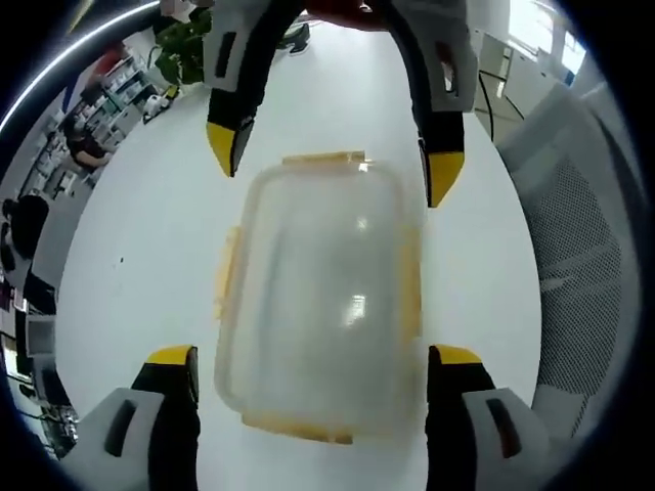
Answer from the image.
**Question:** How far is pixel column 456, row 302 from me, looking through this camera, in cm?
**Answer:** 15.9 centimetres from the camera.

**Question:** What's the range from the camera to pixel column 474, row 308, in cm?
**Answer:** Its depth is about 15.3 centimetres.

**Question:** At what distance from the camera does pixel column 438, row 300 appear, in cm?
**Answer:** Depth: 16.3 centimetres.

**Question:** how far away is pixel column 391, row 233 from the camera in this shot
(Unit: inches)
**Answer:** Somewhere near 7.6 inches.

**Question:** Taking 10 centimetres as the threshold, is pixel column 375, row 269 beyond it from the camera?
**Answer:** Yes

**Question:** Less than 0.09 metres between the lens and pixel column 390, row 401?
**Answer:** No

